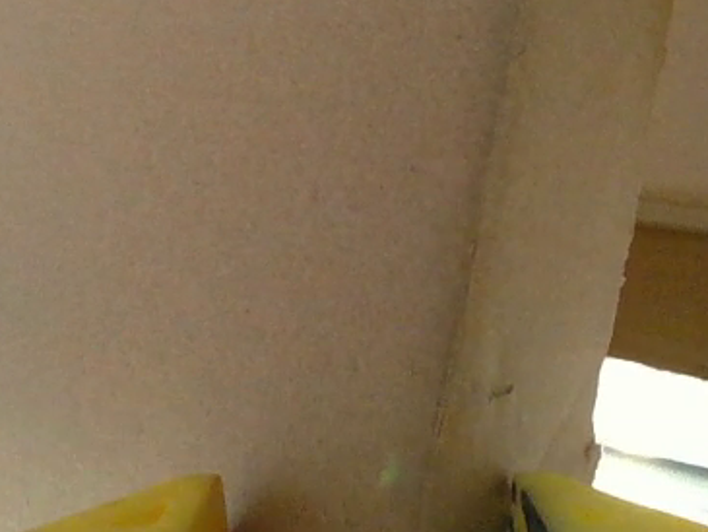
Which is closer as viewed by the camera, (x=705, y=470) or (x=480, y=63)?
(x=480, y=63)

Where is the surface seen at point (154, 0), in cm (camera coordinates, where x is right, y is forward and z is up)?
(-3.4, 12.6, 4.5)

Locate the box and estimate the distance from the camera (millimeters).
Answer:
(227, 144), 108 millimeters

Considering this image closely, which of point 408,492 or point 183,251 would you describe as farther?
point 183,251

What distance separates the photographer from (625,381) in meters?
0.330

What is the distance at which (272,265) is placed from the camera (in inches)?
3.91

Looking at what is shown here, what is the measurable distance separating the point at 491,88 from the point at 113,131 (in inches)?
3.02

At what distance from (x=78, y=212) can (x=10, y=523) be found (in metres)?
0.059

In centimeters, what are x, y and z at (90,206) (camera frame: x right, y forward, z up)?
(-4.7, 13.4, 1.1)

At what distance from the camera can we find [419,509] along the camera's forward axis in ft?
0.261

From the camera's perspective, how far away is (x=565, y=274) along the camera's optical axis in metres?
0.100

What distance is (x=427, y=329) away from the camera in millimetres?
82

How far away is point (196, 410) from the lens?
0.352 ft

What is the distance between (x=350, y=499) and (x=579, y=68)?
5.7 centimetres

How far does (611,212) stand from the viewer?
0.110 metres

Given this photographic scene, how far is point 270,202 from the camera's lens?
10.1cm

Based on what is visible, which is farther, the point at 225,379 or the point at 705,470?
the point at 705,470

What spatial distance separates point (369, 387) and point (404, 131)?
2.9 cm
